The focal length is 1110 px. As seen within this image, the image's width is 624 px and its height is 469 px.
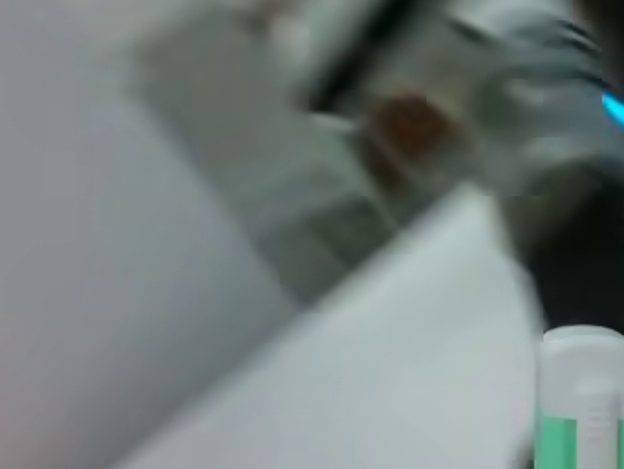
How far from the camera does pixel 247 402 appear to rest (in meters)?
0.650

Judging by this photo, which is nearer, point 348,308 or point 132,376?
point 348,308

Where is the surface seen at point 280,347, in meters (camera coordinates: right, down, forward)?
(-0.019, 0.068, 0.673)

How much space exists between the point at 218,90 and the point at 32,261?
66.2 cm

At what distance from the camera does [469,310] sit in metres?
0.593

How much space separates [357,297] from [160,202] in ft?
0.502

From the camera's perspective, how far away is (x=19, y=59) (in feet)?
2.198

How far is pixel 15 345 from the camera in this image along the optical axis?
70.9cm

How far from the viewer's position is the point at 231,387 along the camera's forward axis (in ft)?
2.207

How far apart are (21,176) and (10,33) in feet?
0.288

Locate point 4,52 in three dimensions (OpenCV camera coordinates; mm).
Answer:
(-185, -110, 665)

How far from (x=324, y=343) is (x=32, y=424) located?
21.1 cm

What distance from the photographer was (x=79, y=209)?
2.318 feet

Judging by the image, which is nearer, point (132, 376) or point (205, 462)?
point (205, 462)

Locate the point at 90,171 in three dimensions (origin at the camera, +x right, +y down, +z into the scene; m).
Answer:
(-0.141, -0.040, 0.705)

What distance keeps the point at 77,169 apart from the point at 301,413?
21.7cm

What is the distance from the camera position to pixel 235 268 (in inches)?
30.02

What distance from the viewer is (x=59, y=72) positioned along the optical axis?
26.86 inches

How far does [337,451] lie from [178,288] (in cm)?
22.0

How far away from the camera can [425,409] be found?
21.75 inches

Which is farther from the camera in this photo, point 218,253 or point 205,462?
point 218,253
